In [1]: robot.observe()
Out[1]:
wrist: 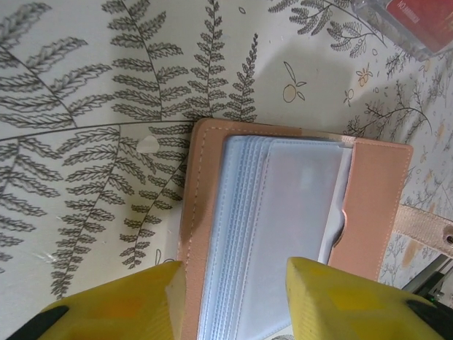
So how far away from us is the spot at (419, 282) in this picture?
From where the picture was taken, the spot at (419, 282) is about 38.7 centimetres away.
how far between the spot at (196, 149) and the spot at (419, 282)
A string stretched from the spot at (196, 149) to the spot at (419, 282) would measure 43.5 centimetres.
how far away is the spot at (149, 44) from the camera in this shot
From the look of it, the spot at (149, 44) is 8.3 centimetres from the camera.
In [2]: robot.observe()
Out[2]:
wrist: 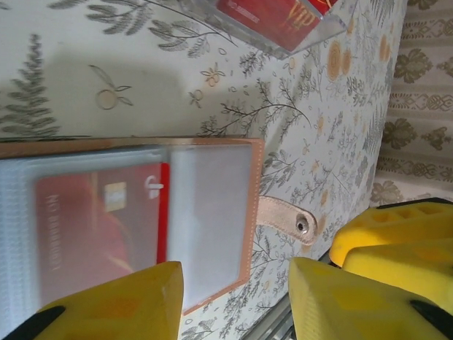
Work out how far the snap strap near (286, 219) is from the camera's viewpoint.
The camera is separated from the snap strap near (286, 219) by 18.9 centimetres.
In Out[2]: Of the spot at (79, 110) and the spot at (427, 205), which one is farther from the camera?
Between the spot at (427, 205) and the spot at (79, 110), the one lying at greater depth is the spot at (427, 205).
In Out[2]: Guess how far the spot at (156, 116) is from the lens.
Seen from the camera, the spot at (156, 116) lies at a depth of 13.5 centimetres.
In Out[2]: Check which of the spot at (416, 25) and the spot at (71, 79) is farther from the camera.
Of the two, the spot at (416, 25) and the spot at (71, 79), the farther is the spot at (416, 25).
